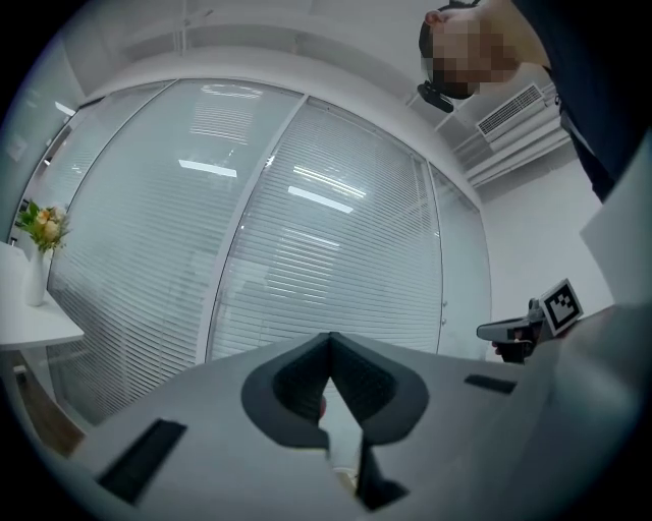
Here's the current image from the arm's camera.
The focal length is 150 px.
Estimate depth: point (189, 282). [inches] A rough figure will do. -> About 14 in.
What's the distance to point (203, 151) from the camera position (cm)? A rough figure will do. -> About 40 cm.
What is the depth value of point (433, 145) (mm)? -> About 1035 mm.
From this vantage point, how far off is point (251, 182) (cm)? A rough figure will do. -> About 46 cm.
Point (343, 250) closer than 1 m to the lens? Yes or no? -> Yes.
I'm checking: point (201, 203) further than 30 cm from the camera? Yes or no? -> Yes.
